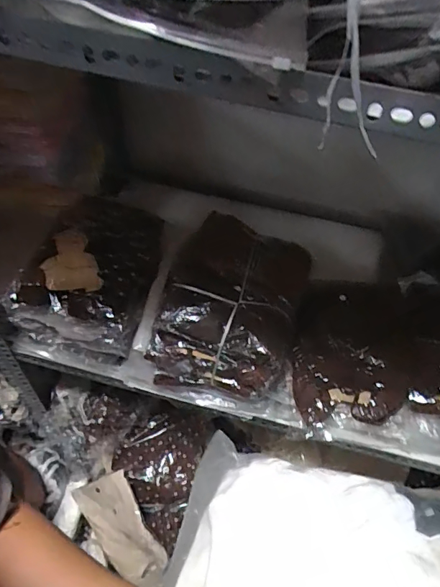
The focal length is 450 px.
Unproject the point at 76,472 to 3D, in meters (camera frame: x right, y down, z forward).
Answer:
(-0.332, 0.416, 1.038)

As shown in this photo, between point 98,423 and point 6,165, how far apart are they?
2.126 feet

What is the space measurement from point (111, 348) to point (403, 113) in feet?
2.197

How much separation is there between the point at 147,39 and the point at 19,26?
11.7 cm

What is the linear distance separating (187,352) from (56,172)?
0.642 metres

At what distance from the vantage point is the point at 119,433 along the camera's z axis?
1.054 metres

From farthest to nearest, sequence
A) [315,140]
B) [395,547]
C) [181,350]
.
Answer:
[315,140] → [181,350] → [395,547]

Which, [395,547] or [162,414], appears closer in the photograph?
[395,547]

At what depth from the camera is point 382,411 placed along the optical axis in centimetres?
75.0

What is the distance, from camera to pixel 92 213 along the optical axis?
37.22 inches

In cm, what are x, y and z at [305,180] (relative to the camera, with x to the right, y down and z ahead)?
(26.3, -34.4, 139.0)

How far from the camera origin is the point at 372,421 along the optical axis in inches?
29.78

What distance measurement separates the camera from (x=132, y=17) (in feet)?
1.121

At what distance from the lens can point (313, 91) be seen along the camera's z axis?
355 millimetres

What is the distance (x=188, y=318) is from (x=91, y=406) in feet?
1.331

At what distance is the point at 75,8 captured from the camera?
0.345 meters

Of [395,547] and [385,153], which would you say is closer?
[395,547]

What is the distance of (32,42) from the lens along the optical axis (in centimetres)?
39.4

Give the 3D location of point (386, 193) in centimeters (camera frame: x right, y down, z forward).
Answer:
(50.9, -30.5, 138.3)

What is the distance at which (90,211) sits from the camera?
3.125ft

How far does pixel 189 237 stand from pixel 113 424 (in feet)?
1.508

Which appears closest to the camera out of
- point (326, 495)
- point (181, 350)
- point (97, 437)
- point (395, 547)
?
point (395, 547)

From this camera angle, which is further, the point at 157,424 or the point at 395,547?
the point at 157,424
